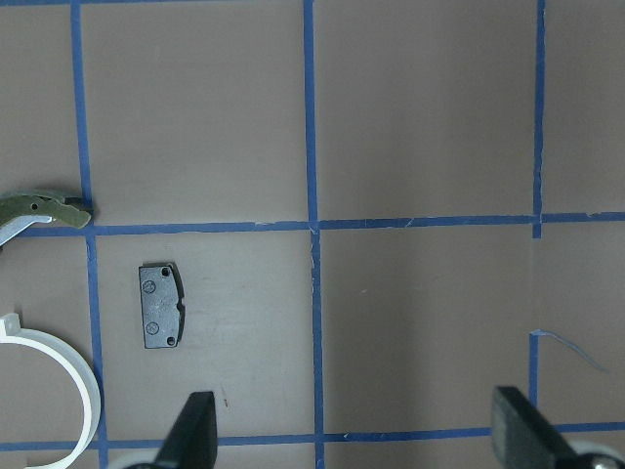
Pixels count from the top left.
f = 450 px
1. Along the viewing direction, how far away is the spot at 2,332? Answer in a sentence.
The spot at 2,332 sits 47 centimeters from the camera.
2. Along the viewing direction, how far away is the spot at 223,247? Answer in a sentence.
The spot at 223,247 sits 49 centimeters from the camera.
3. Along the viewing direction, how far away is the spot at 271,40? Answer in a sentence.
The spot at 271,40 sits 47 centimeters from the camera.
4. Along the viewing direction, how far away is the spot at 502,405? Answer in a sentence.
The spot at 502,405 sits 14 centimeters from the camera.
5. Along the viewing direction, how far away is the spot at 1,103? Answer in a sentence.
The spot at 1,103 sits 47 centimeters from the camera.
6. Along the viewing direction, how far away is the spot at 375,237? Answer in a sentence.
The spot at 375,237 sits 49 centimeters from the camera.
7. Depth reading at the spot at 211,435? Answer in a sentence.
From the viewpoint of this photo, the spot at 211,435 is 14 centimeters away.
